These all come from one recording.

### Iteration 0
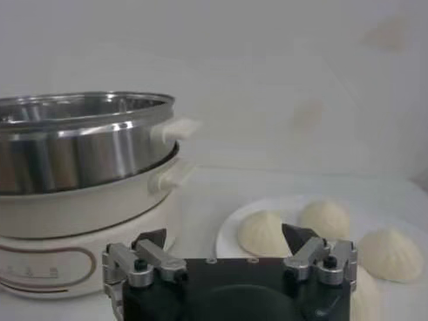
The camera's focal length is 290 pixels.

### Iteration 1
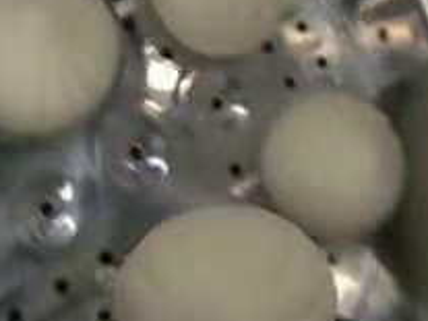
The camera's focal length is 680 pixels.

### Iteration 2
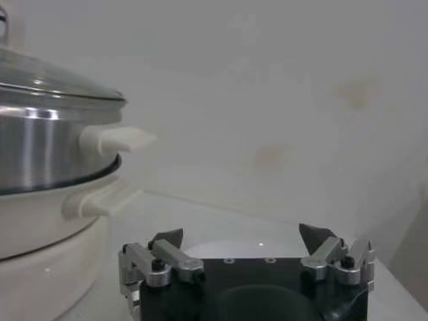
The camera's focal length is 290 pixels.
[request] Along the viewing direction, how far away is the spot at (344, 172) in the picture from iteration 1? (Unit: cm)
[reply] 30.8
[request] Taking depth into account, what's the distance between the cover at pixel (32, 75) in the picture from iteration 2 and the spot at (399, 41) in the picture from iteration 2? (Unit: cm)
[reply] 66.2
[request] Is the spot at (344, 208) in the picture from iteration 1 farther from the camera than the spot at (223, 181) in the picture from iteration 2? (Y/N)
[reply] N
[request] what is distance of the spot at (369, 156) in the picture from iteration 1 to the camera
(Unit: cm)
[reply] 31.1
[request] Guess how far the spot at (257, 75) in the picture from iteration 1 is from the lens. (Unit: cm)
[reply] 34.7
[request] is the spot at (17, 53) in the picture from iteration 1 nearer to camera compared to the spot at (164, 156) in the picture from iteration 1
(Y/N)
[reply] Y
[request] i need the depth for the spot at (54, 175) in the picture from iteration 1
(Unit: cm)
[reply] 31.5
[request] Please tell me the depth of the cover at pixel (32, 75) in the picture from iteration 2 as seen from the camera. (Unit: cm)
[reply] 22.8
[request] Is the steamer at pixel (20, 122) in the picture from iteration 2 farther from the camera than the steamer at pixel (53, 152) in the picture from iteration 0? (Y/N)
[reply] N
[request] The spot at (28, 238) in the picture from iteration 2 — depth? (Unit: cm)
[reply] 24.0
